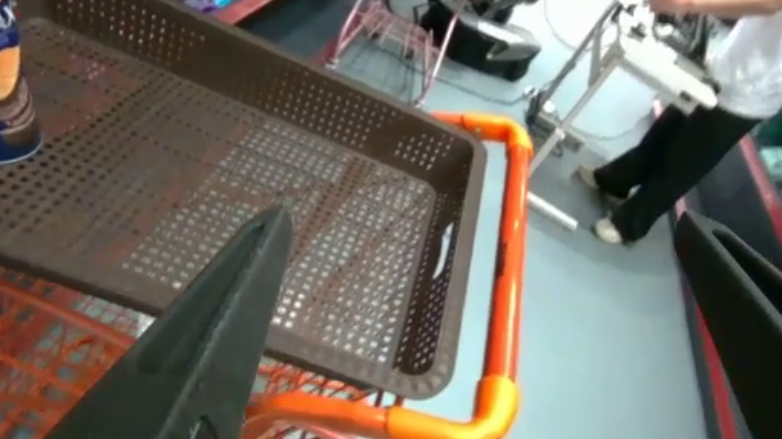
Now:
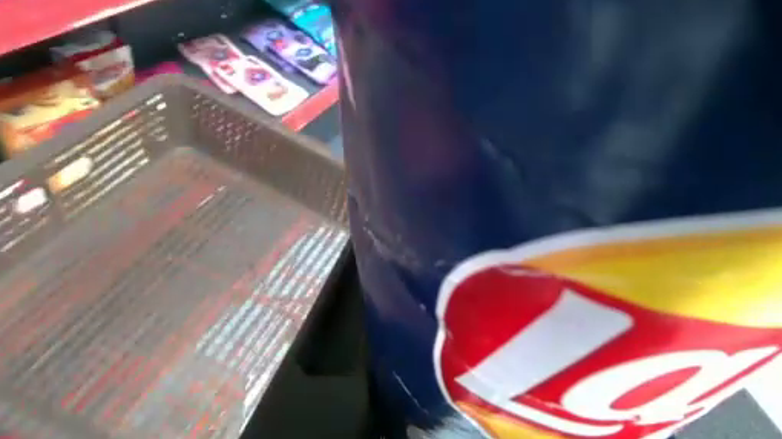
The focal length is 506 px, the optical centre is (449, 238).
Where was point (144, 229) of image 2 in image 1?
hidden
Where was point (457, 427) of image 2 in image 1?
out of view
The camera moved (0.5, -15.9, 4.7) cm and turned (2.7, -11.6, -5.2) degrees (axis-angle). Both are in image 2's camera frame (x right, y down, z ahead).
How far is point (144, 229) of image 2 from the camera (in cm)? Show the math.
Match in image 1: hidden, so can't triangulate
Depth ≈ 50.5 cm
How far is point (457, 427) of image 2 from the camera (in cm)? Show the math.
Match in image 1: out of view, so can't triangulate
Depth ≈ 7.2 cm
